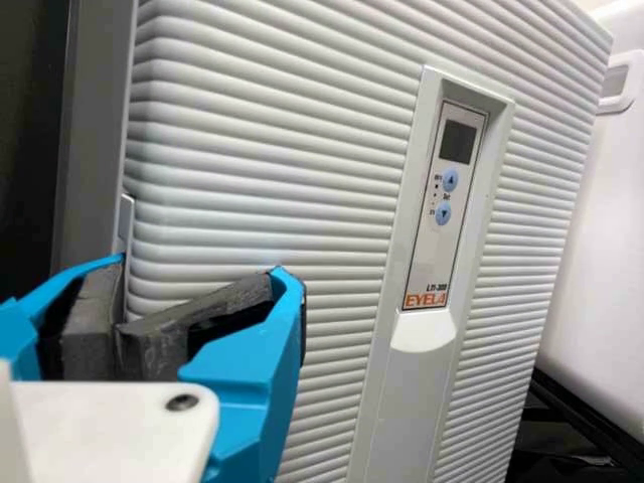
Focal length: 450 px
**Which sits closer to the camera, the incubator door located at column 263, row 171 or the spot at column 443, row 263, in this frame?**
the incubator door located at column 263, row 171

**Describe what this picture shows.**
A gripper with blue fingers and dark grey pads is next to the left edge of a ribbed, light grey EYELA appliance that has a small control panel with a dark display and two blue buttons.

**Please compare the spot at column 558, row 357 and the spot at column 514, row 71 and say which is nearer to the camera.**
the spot at column 514, row 71

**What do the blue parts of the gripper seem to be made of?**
Plastic

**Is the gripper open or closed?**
Slightly open

